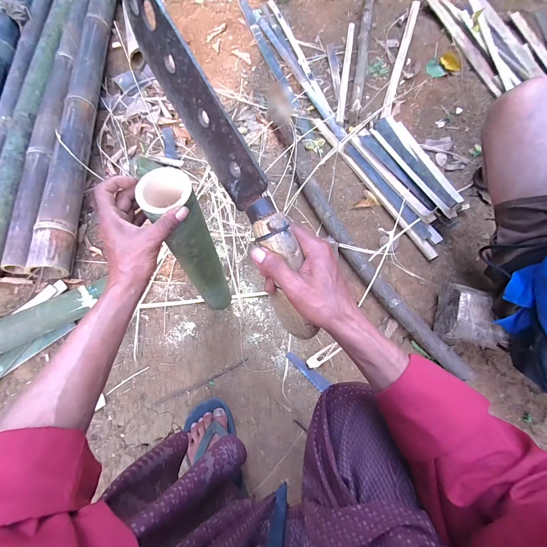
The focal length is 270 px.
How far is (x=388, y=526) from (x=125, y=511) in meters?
0.256

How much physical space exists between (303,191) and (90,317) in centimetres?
68.0

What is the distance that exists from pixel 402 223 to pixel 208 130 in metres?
0.693

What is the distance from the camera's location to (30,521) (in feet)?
0.614

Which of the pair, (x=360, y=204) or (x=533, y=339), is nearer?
(x=533, y=339)

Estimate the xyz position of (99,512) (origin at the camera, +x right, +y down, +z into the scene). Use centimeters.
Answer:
(-13.7, 18.8, 21.0)

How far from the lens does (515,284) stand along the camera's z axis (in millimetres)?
501

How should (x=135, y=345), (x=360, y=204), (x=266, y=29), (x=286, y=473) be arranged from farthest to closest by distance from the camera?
(x=266, y=29) → (x=360, y=204) → (x=135, y=345) → (x=286, y=473)

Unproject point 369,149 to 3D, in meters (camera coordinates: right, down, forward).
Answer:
(0.316, -0.409, 0.878)

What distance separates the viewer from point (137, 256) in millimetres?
301

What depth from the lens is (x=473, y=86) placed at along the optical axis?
1041 mm

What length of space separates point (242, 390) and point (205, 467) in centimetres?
33.1

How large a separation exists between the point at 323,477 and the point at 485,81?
144.3cm

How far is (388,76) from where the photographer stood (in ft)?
3.468

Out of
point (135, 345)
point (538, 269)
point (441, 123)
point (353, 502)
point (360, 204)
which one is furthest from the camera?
point (441, 123)

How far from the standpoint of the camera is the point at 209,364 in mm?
644

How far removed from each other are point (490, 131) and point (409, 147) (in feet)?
1.110

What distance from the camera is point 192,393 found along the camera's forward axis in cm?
62.0

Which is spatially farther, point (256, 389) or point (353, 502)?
point (256, 389)

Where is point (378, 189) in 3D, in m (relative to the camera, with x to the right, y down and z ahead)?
(0.326, -0.262, 0.830)

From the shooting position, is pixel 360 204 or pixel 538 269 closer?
pixel 538 269

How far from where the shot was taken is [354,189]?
84.8 cm

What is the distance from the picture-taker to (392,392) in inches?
10.00
